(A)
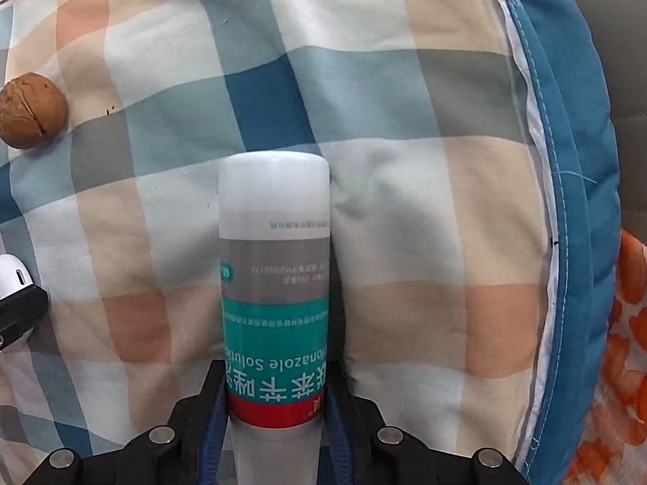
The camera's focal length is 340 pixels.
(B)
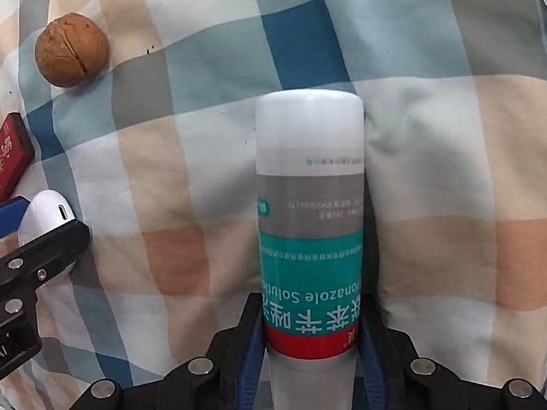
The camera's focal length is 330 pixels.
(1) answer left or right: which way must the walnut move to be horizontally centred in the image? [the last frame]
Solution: right
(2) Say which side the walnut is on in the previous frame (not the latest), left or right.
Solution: left
